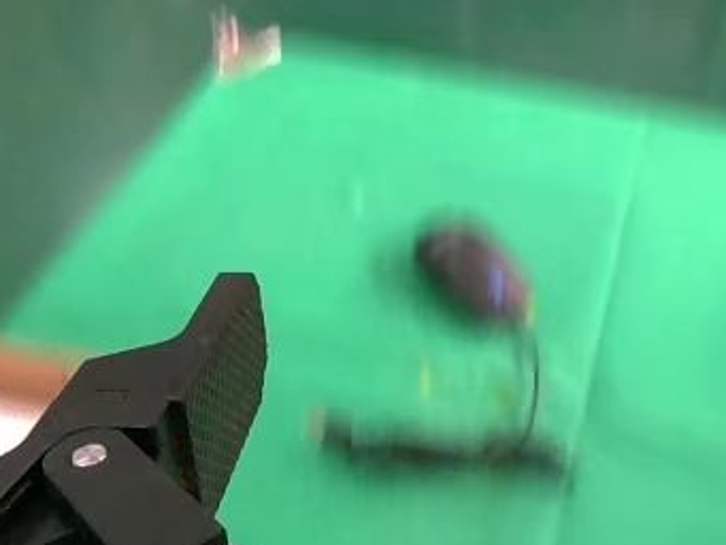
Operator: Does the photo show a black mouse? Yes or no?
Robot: Yes
